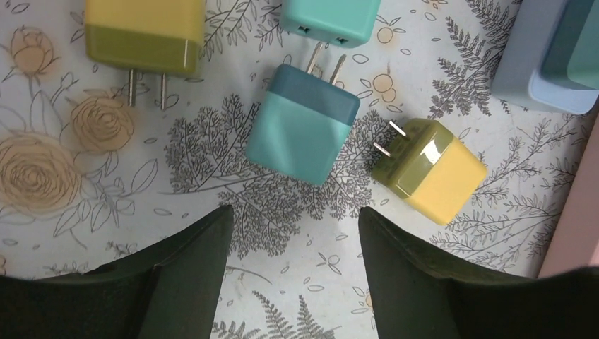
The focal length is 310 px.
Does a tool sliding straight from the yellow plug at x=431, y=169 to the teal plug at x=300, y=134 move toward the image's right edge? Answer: no
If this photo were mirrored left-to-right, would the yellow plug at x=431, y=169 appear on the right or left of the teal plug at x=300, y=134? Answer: left
